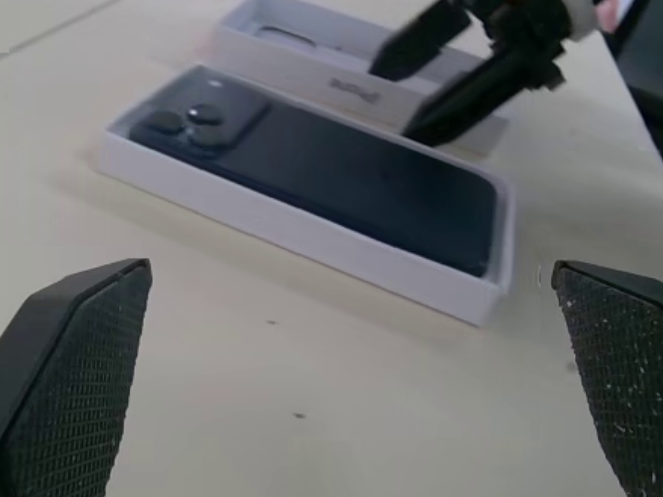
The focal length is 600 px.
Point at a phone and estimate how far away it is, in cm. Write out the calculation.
Pixel: (197, 120)
Edge pixels: (152, 99), (491, 232)
Size in pixels = √((491 − 152)² + (232 − 99)²) = 364 px
Real size ≈ 15.9 cm
Depth = focal length × real size ÷ size in pixels = 600 × 15.9 ÷ 364 = 26.2 cm
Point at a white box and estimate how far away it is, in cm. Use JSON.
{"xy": [314, 64], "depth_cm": 35.1}
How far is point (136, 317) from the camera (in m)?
0.10
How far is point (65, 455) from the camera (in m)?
0.07
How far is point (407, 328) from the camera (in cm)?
21.6
